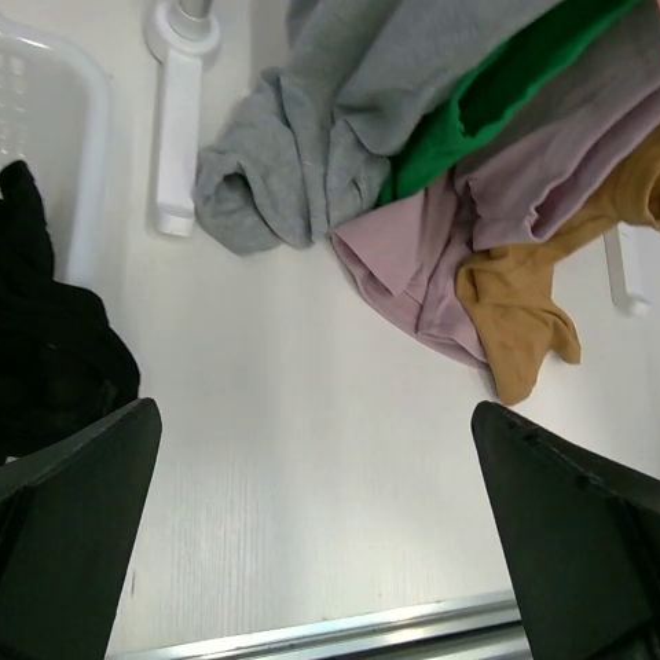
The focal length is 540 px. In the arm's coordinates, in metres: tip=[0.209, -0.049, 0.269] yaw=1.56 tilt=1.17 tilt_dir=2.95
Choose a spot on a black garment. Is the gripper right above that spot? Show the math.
Black garment: pixel (4, 358)
Where the gripper would land: (171, 449)
Offset right in the picture ~ -0.101 m
Offset up in the picture ~ 0.039 m
Picture right, in the arm's axes = (cos(yaw), sin(yaw)) = (cos(1.56), sin(1.56)) = (0.011, 1.000)
Picture up, in the arm's axes = (-sin(yaw), cos(yaw)) = (-1.000, 0.011)
Move = offset right * picture right + offset up * picture up = -0.101 * (0.011, 1.000) + 0.039 * (-1.000, 0.011) = (-0.040, -0.101) m
Target = tip + move = (0.209, -0.049) + (-0.040, -0.101) = (0.169, -0.150) m
Length of the move = sqrt((-0.040)**2 + (-0.101)**2) = 0.109 m
Lined up (within 0.02 m)? 0.109 >= 0.02, so no
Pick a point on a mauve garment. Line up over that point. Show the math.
Mauve garment: pixel (402, 250)
Where the gripper would land: (171, 449)
Offset right in the picture ~ 0.173 m
Offset up in the picture ~ 0.172 m
Picture right, in the arm's axes = (cos(yaw), sin(yaw)) = (cos(1.56), sin(1.56)) = (0.011, 1.000)
Picture up, in the arm's axes = (-sin(yaw), cos(yaw)) = (-1.000, 0.011)
Move = offset right * picture right + offset up * picture up = 0.173 * (0.011, 1.000) + 0.172 * (-1.000, 0.011) = (-0.170, 0.175) m
Target = tip + move = (0.209, -0.049) + (-0.170, 0.175) = (0.039, 0.126) m
Length of the move = sqrt((-0.170)**2 + 0.175**2) = 0.244 m
Lined up before the move (within 0.02 m)? 0.244 >= 0.02, so no
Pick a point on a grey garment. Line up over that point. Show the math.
Grey garment: pixel (299, 164)
Where the gripper would land: (171, 449)
Offset right in the picture ~ 0.077 m
Offset up in the picture ~ 0.233 m
Picture right, in the arm's axes = (cos(yaw), sin(yaw)) = (cos(1.56), sin(1.56)) = (0.011, 1.000)
Picture up, in the arm's axes = (-sin(yaw), cos(yaw)) = (-1.000, 0.011)
Move = offset right * picture right + offset up * picture up = 0.077 * (0.011, 1.000) + 0.233 * (-1.000, 0.011) = (-0.232, 0.080) m
Target = tip + move = (0.209, -0.049) + (-0.232, 0.080) = (-0.023, 0.031) m
Length of the move = sqrt((-0.232)**2 + 0.080**2) = 0.245 m
Lined up before the move (within 0.02 m)? 0.245 >= 0.02, so no
